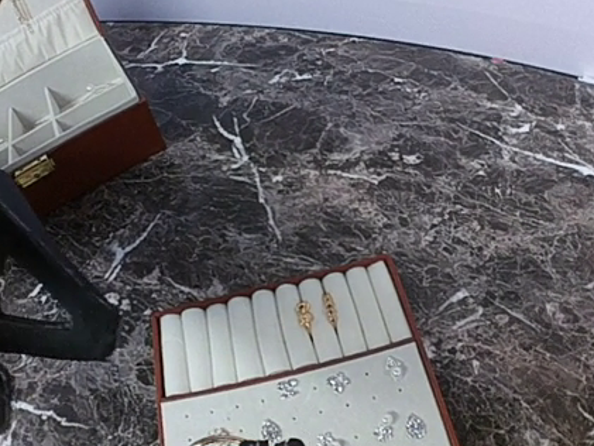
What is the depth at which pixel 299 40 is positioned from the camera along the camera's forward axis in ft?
1.72

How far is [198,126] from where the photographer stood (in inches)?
17.65

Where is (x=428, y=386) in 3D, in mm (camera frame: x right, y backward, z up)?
(71, -243, -87)

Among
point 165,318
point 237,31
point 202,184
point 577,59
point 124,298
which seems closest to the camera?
point 165,318

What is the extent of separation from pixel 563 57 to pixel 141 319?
0.48 m

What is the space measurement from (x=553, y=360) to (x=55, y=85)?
54.4cm

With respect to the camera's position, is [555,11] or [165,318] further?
[555,11]

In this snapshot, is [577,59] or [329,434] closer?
[329,434]

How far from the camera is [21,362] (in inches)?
12.17

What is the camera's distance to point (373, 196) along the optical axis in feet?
1.19

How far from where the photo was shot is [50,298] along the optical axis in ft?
1.13

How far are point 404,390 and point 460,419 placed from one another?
42mm

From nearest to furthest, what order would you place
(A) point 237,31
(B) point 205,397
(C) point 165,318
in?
(B) point 205,397 < (C) point 165,318 < (A) point 237,31

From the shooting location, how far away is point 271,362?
26.7cm

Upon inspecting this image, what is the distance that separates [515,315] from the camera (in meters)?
0.28

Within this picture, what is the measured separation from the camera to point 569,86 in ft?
1.35

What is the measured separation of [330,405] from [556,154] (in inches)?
10.85

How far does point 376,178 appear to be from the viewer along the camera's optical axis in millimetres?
373

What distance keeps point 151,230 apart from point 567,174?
337mm

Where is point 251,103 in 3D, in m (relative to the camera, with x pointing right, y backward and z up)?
(-0.043, -0.458, 0.115)

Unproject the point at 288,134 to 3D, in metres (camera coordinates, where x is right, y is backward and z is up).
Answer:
(-0.007, -0.420, 0.077)

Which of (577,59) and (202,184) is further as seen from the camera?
(577,59)

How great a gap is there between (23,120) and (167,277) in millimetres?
307
